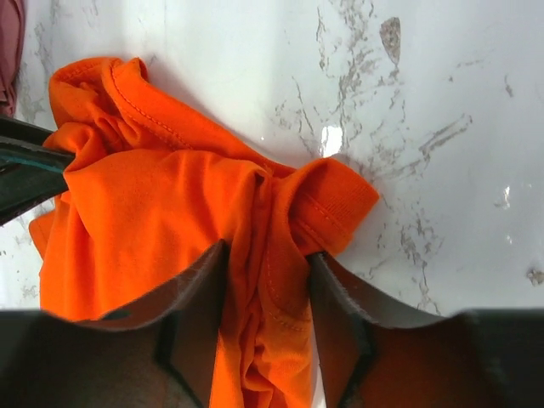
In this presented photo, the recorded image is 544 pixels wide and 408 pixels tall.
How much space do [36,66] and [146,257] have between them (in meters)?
0.179

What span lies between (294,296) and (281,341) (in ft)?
0.068

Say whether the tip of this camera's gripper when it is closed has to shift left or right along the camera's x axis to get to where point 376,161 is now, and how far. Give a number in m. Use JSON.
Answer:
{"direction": "right", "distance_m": 0.043}

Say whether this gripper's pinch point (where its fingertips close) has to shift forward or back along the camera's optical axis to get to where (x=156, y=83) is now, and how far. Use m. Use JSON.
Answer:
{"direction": "forward", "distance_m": 0.029}

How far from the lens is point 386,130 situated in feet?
0.408

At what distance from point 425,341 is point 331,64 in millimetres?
115

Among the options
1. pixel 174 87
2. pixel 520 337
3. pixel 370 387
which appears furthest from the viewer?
pixel 174 87

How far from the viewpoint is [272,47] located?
139 millimetres

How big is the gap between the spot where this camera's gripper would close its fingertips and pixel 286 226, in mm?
27

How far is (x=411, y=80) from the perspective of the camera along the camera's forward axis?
0.116 m

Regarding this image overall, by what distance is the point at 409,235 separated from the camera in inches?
5.07

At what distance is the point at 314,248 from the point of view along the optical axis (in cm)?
13.3

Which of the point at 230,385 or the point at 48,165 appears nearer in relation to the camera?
the point at 230,385

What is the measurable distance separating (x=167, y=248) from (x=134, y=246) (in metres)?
0.019

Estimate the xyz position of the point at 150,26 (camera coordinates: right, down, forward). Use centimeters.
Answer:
(-6.3, -9.3, 17.1)

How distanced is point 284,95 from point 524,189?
0.308 feet

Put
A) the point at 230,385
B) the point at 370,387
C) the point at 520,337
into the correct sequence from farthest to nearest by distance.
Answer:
the point at 230,385 > the point at 370,387 > the point at 520,337

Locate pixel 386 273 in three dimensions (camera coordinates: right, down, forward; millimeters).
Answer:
(48, 28, 137)

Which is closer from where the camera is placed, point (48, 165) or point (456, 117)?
point (456, 117)

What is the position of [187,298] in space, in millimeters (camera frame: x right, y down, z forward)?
(-21, 24, 86)

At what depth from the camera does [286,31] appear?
0.443 feet

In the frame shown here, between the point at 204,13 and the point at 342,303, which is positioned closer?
the point at 342,303

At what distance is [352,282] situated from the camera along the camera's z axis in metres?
0.097

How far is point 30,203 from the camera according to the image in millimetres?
181

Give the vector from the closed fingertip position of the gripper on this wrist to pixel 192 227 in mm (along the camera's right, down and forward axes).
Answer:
(-33, -11, 0)

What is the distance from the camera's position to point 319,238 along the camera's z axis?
132mm

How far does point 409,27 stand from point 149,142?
12.8cm
